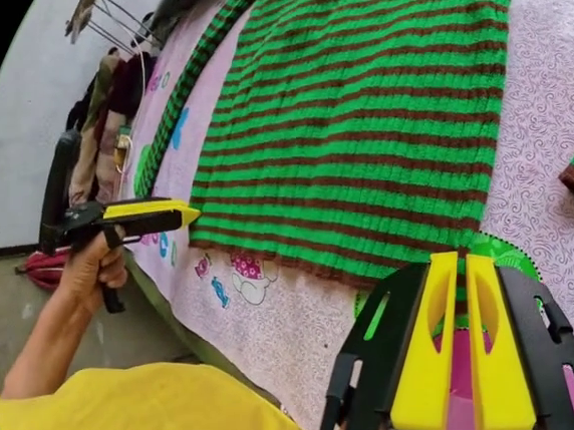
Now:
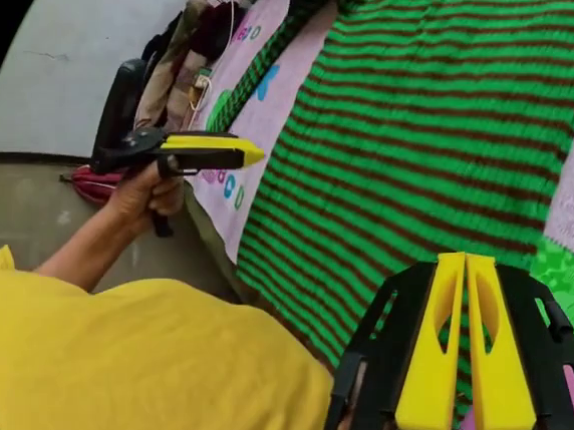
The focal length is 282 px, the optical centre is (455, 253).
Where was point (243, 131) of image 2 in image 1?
[166, 185]
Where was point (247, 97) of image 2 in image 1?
[165, 146]
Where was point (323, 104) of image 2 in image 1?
[233, 139]
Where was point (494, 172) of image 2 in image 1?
[401, 172]
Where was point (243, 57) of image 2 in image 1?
[157, 106]
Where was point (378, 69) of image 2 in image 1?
[277, 91]
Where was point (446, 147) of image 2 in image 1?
[349, 157]
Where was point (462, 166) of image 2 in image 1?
[368, 173]
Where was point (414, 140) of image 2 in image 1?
[319, 156]
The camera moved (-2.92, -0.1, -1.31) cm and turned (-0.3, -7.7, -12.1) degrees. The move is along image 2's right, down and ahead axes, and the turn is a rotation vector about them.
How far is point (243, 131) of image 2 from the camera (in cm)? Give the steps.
Match in image 1: (166, 185)
Lens distortion: too large to triangulate
Depth by eye ~ 38.5 cm
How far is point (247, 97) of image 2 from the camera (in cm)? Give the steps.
Match in image 1: (165, 146)
Lens distortion: too large to triangulate
Depth by eye ~ 38.9 cm
